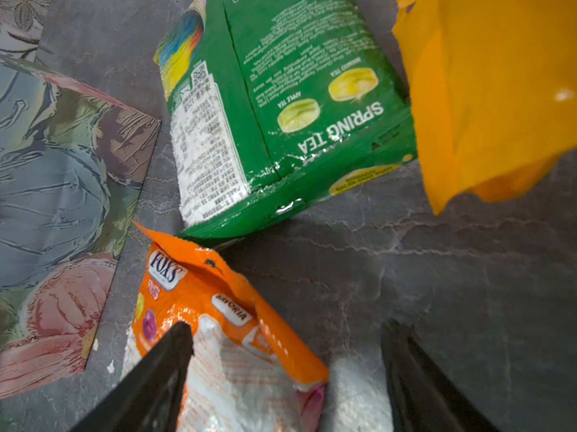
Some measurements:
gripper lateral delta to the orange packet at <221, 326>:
left 2 centimeters
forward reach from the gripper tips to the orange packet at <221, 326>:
1 centimeter
